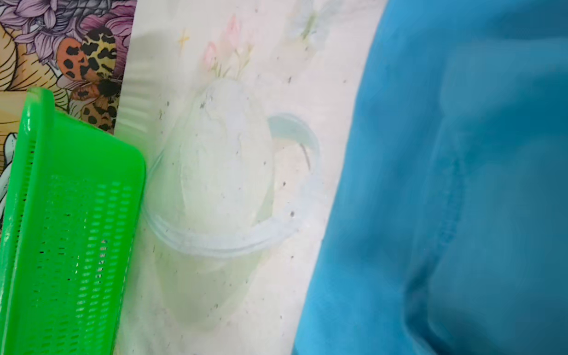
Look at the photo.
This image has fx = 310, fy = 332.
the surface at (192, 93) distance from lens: 0.307 m
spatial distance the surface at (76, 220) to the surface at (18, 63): 0.283 m
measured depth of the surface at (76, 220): 0.315 m
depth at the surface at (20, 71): 0.470 m
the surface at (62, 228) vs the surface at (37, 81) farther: the surface at (37, 81)
